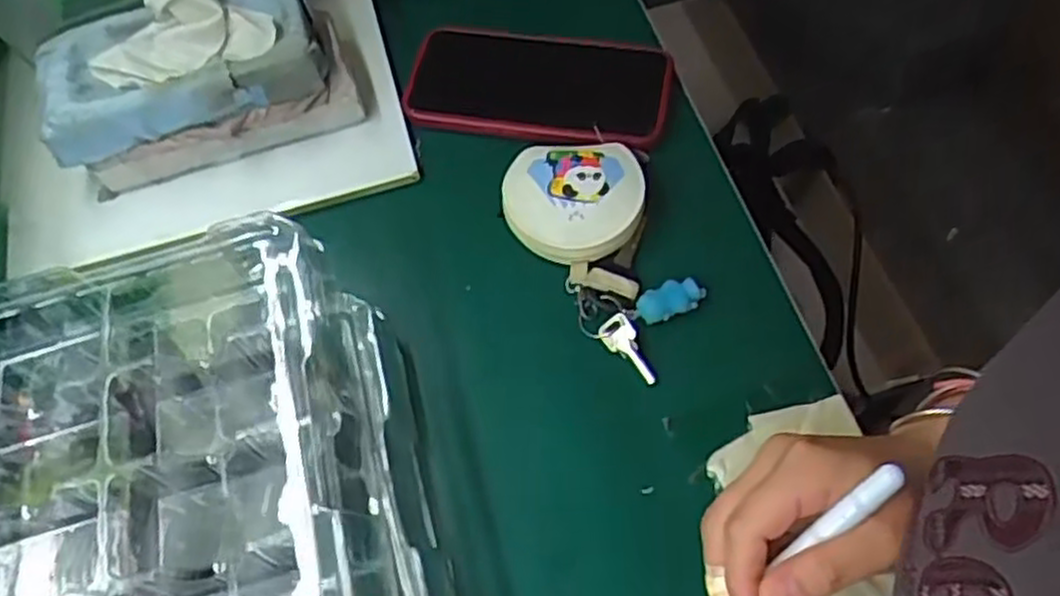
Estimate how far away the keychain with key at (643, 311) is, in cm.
43.8
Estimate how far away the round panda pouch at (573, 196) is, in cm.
46.4
